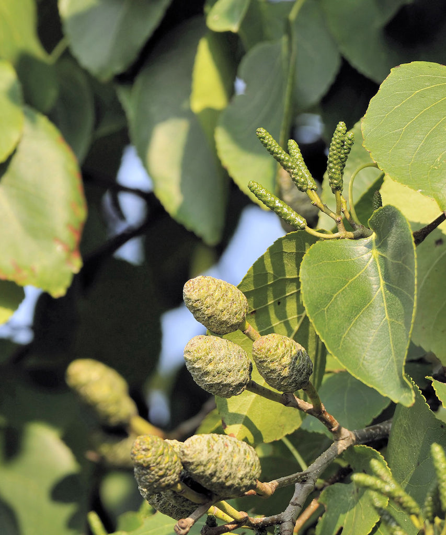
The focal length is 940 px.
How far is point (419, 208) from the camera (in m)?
0.380
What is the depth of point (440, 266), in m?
0.376
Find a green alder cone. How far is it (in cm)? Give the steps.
Location: (221, 464)
Edges: (183, 447), (256, 479)
Span in the image = √((256 - 183)² + (479 - 447)²) = 80 px
True span ≈ 2.4 cm
Depth = focal length × true span / span in the image = 940 × 2.4 / 80 = 28.2 cm
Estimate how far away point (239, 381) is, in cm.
30.0
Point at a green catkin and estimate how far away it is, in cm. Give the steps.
Location: (336, 158)
Edges: (333, 192), (339, 121)
Span in the image = √((339 - 333)² + (192 - 121)²) = 71 px
True span ≈ 2.3 cm
Depth = focal length × true span / span in the image = 940 × 2.3 / 71 = 30.5 cm
